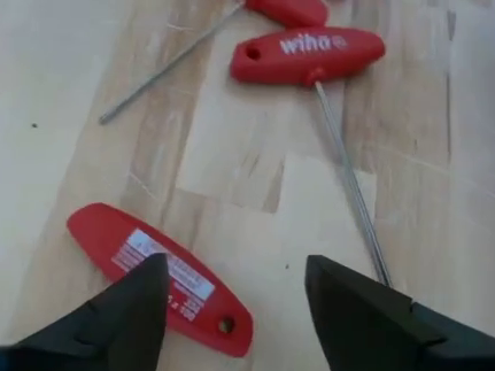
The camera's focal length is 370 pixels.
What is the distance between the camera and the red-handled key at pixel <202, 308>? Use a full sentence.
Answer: The depth at the red-handled key at pixel <202, 308> is 13cm.
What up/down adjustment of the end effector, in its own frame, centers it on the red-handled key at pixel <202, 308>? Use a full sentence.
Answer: In end-effector coordinates, the vertical delta from the gripper's pointing axis to the red-handled key at pixel <202, 308> is 2cm down.
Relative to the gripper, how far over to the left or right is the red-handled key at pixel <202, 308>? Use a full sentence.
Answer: The sideways correction needed to align the end effector with the red-handled key at pixel <202, 308> is 1cm to the left.
